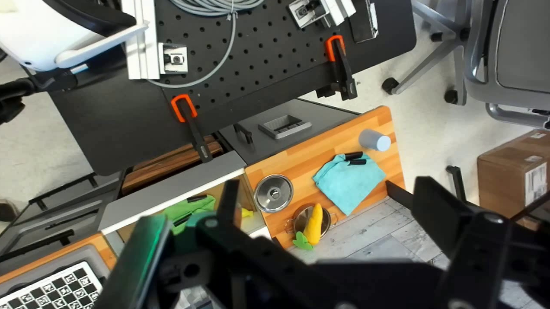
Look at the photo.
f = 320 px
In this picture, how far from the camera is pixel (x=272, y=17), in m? 0.50 metres
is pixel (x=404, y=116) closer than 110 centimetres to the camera no
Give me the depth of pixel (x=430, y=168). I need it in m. 1.78 metres
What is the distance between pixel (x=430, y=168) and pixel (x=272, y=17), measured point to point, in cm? 157 centimetres
